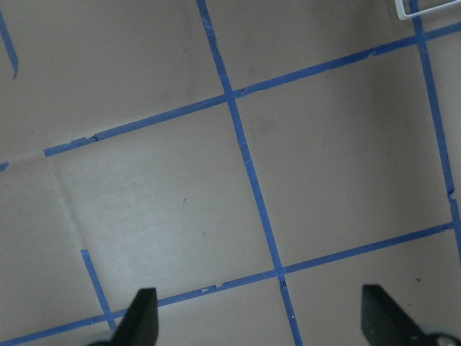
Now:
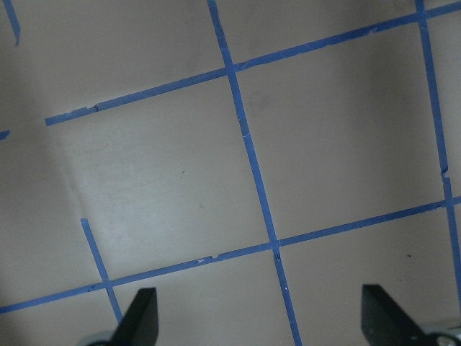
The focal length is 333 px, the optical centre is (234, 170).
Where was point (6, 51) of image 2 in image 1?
[5, 83]
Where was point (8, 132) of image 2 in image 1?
[7, 163]
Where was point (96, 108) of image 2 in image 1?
[95, 138]
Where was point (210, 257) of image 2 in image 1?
[214, 286]
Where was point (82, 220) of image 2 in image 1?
[82, 251]
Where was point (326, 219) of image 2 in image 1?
[332, 244]
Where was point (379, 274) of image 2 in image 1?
hidden
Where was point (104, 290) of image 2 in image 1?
[106, 322]
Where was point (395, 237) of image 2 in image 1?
[404, 261]
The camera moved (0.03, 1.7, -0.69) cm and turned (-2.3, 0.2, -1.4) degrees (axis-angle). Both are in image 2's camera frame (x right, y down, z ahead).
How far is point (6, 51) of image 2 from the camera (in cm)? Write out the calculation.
In image 1: (5, 83)
Lens distortion: small
With the camera's turn undone = (5, 83) rotated by (2.3, -0.2, 1.4) degrees = (3, 63)
Parallax in y = 63 − 51 = 12 px
Pixels from centre = 63 − 170 = -107 px
Depth = (focal length × move down − pixels from centre × move ahead) ÷ parallax = (333 × 1.7 − (-107) × (-0.69)) ÷ 12 = (566.1 − 73.83) ÷ 12 = 492.27 ÷ 12 = 41.0 cm
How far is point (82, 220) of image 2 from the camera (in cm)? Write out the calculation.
In image 1: (82, 251)
Lens distortion: small
With the camera's turn undone = (82, 251) rotated by (2.3, -0.2, 1.4) degrees = (80, 233)
Parallax in y = 233 − 220 = 13 px
Pixels from centre = 233 − 170 = 63 px
Depth = (focal length × move down − pixels from centre × move ahead) ÷ parallax = (333 × 1.7 − 63 × (-0.69)) ÷ 13 = (566.1 − (-43.47)) ÷ 13 = 609.57 ÷ 13 = 46.9 cm
